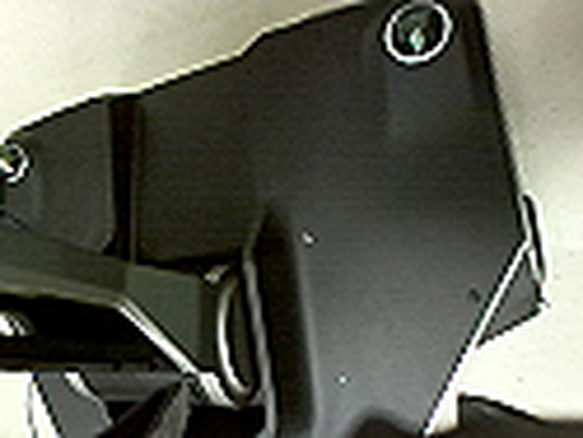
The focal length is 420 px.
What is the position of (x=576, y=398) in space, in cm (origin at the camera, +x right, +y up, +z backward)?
(39.0, -24.9, -61.5)

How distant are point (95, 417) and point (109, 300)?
286 mm

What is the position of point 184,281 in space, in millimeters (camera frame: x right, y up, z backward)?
(-87, -51, -334)

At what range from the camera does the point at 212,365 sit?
0.337 meters

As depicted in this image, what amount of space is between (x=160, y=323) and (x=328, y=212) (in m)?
0.182

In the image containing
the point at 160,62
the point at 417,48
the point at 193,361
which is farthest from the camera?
the point at 160,62

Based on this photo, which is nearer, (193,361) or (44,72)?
(193,361)

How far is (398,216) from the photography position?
0.387 metres

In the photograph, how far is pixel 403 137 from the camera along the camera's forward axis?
388 millimetres

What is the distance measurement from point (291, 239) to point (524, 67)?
17.17 inches

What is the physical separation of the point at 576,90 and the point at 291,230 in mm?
458

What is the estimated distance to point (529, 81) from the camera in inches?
23.66

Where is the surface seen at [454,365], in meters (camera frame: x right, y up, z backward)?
(0.135, -0.123, -0.364)

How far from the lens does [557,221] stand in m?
0.601

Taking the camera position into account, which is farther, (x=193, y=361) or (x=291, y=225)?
(x=291, y=225)

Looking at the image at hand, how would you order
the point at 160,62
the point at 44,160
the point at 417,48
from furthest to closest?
the point at 160,62, the point at 44,160, the point at 417,48

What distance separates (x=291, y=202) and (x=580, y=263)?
0.436m

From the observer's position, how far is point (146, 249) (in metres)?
0.514

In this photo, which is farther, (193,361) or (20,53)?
(20,53)

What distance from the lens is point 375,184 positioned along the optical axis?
0.393 m

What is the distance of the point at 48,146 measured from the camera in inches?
21.61

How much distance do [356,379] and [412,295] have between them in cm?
9.1

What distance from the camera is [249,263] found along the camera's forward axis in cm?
37.5
